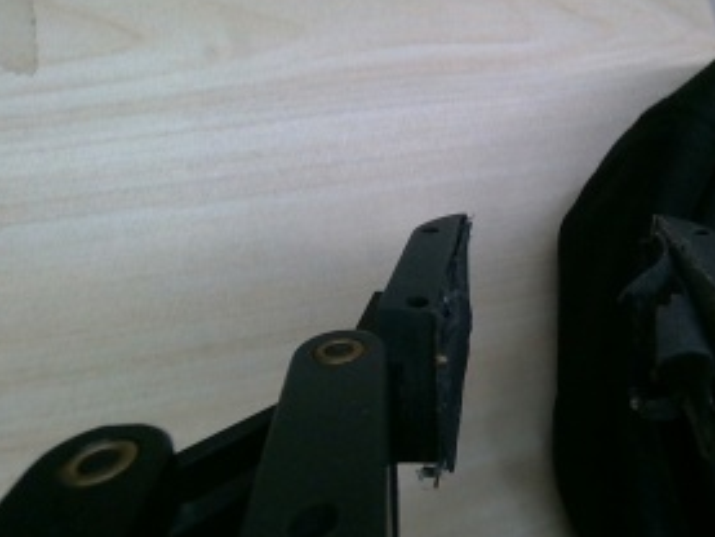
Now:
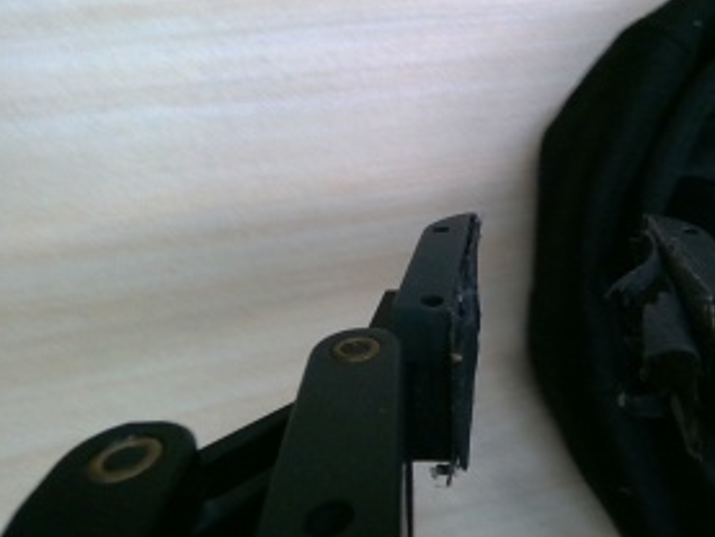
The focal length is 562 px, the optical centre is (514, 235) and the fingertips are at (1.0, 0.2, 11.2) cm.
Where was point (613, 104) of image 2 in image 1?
[639, 193]
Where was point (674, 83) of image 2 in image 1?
[707, 167]
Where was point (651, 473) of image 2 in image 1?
out of view
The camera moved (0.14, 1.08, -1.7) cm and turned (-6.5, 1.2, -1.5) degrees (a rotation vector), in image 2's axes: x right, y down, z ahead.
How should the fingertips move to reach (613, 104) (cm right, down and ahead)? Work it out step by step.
Match in image 1: (639, 193)
Lens distortion: small
Corrected for the turn = (639, 193) rotated by (6.5, -1.2, 1.5) degrees = (630, 132)
Parallax in y = 132 - 104 = 28 px
Pixels from centre = 132 - 235 = -103 px
Depth = (focal length * move down - pixels from centre * move ahead) / parallax = (562 * 1.08 - (-103) * (-1.7)) / 28 = (606.96 - 175.1) / 28 = 431.86 / 28 = 15.4 cm
Right of the camera = (x - centre x) * depth / focal length = (613 - 514) * 15.4 / 562 = 2.7 cm
Down from the camera = (y - centre y) * depth / focal length = (104 - 235) * 15.4 / 562 = -3.6 cm
Offset = (right, down, depth) - fingertips = (2.7, -3.6, 15.4) - (1.0, 0.2, 11.2) = (1.7, -3.8, 4.2) cm
Between the fingers? no
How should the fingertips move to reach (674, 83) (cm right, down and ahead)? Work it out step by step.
Match in image 1: (707, 167)
Lens distortion: small
Corrected for the turn = (707, 167) rotated by (6.5, -1.2, 1.5) degrees = (700, 107)
Parallax in x = 700 - 674 = 26 px
Pixels from centre = 700 - 514 = 186 px
Depth = (focal length * move right - pixels from centre * move ahead) / parallax = (562 * 0.14 - 186 * (-1.7)) / 26 = (78.68 - (-316.2)) / 26 = 394.88 / 26 = 15.2 cm
Right of the camera = (x - centre x) * depth / focal length = (674 - 514) * 15.2 / 562 = 4.3 cm
Down from the camera = (y - centre y) * depth / focal length = (83 - 235) * 15.2 / 562 = -4.1 cm
Offset = (right, down, depth) - fingertips = (4.3, -4.1, 15.2) - (1.0, 0.2, 11.2) = (3.3, -4.3, 4.0) cm
Between the fingers? no
